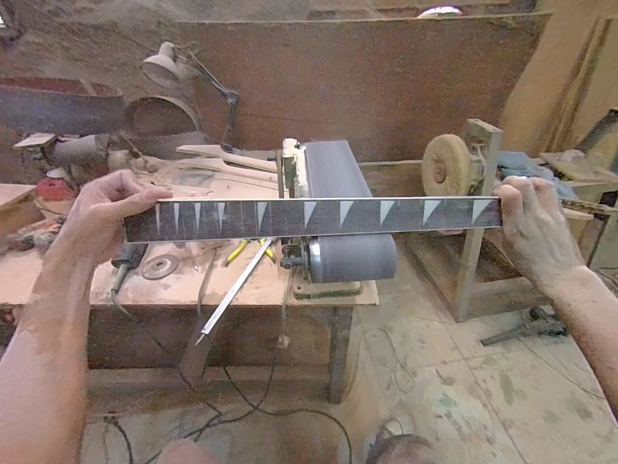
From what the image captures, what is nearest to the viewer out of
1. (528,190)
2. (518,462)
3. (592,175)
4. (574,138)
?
(528,190)

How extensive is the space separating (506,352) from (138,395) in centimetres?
153.6

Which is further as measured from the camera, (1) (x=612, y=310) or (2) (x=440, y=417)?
(2) (x=440, y=417)

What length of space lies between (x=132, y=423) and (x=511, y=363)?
1.535 meters

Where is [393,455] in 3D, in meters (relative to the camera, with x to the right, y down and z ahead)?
(0.178, 0.475, 0.574)

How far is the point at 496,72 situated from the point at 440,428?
4.596 ft

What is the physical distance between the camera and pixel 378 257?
360mm

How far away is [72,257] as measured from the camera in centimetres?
30.8

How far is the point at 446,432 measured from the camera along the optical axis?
0.996 meters

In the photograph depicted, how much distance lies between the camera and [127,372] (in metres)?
1.067

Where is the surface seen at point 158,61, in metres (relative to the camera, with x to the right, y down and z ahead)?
(-0.536, -0.608, 0.964)

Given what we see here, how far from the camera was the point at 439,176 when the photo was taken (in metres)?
1.033

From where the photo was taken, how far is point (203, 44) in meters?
0.959

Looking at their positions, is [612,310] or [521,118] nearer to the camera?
[612,310]

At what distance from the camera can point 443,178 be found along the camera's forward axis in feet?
3.331

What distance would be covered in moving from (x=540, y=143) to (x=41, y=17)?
2.357 metres

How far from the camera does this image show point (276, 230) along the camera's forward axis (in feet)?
1.196

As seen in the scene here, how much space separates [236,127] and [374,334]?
3.710ft

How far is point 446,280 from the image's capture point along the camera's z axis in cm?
141.1

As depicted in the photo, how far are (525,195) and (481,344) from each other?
1.162m

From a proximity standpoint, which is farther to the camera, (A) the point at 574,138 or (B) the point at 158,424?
(A) the point at 574,138

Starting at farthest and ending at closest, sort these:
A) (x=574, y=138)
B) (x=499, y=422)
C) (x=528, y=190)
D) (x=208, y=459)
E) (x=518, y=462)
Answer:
1. (x=574, y=138)
2. (x=499, y=422)
3. (x=518, y=462)
4. (x=208, y=459)
5. (x=528, y=190)

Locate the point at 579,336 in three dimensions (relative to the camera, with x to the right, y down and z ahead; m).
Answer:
(0.301, 0.116, 0.300)
